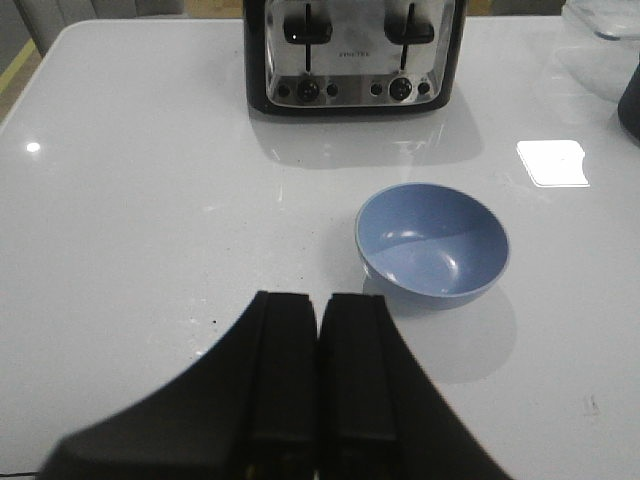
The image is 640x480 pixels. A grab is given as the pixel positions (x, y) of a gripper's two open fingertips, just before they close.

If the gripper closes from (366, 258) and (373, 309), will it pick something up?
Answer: No

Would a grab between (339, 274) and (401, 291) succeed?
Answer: No

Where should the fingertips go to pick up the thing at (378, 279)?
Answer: [[351, 299], [399, 275]]

